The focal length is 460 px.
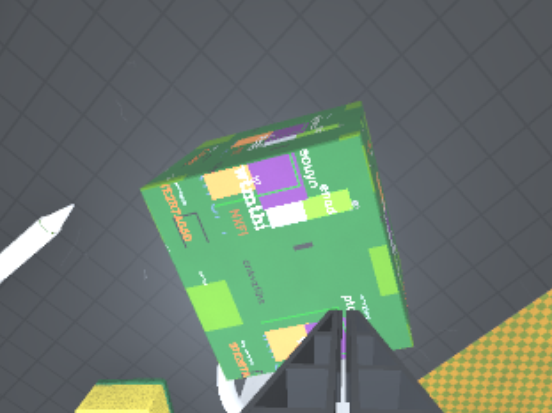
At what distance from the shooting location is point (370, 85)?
0.908 ft

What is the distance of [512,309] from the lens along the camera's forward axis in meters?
0.312

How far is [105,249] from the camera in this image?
0.352 m

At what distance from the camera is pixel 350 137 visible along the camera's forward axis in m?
0.194

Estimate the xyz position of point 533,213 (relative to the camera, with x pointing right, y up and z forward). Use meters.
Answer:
(0.171, -0.005, 0.285)

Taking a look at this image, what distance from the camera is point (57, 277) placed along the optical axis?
36.8 centimetres

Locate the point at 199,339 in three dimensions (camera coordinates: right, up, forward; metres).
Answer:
(-0.057, -0.104, 0.368)

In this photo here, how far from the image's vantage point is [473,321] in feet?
1.054

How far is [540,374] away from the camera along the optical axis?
101.4cm

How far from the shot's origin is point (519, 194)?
28.2 centimetres
